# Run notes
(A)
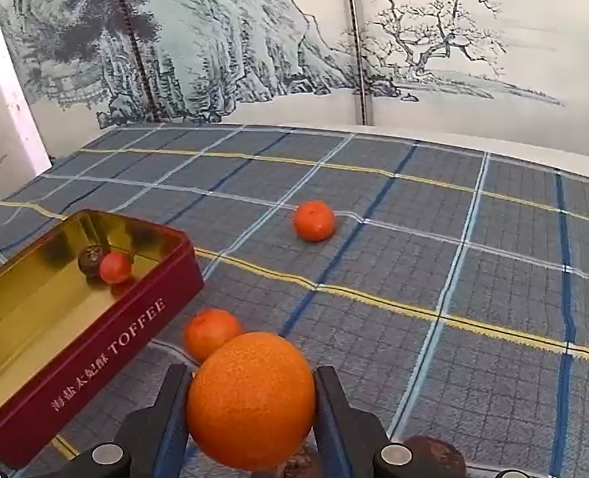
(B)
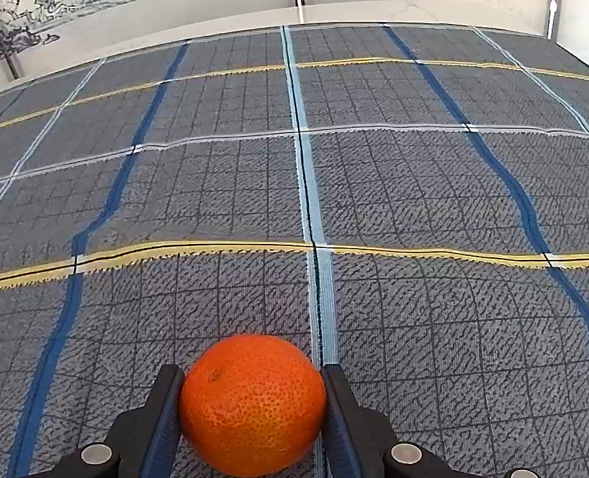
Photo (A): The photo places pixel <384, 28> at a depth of 661 millimeters.
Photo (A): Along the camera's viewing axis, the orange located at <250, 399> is 96 millimeters out.
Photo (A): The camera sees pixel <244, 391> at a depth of 97 millimeters.
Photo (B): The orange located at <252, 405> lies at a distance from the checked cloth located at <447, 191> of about 146 millimeters.
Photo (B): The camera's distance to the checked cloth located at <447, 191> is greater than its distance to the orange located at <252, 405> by 100 millimeters.
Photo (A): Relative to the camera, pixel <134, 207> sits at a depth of 505 millimeters.
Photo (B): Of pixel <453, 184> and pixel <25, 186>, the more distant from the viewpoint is pixel <25, 186>.
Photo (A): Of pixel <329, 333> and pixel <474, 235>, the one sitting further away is pixel <474, 235>.
